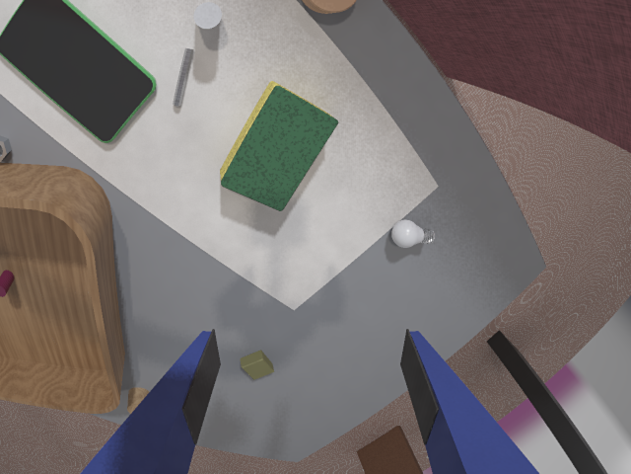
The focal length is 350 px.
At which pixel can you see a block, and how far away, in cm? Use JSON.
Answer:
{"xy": [256, 364], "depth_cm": 42.7}

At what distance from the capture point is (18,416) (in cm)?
137.6

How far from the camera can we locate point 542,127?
1.27m

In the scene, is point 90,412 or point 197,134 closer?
point 197,134

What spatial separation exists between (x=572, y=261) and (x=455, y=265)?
2.13 m

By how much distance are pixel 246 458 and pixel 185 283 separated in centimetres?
236.5

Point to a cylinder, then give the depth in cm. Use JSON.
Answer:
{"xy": [207, 15], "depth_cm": 19.8}

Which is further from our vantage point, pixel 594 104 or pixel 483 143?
pixel 594 104

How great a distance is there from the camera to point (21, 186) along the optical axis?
20.6cm

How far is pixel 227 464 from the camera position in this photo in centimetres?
213.1

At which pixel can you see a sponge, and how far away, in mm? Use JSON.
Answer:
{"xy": [276, 147], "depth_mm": 269}

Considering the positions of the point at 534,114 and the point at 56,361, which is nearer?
the point at 56,361

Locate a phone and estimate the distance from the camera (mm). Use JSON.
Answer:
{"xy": [76, 65], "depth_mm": 206}

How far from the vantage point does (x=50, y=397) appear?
319mm

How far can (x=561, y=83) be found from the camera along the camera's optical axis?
0.55 m

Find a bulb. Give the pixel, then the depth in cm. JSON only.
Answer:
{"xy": [410, 234], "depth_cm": 36.1}

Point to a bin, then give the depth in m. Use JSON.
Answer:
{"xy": [44, 293], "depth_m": 0.304}

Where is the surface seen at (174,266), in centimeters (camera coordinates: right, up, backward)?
(-14.3, -2.9, -33.7)

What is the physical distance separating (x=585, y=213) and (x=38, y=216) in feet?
7.81

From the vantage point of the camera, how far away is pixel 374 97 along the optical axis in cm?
29.9

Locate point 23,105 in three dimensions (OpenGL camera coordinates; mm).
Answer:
(-244, 111, -210)

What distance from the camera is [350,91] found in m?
0.29

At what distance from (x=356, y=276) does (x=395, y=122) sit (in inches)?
7.16
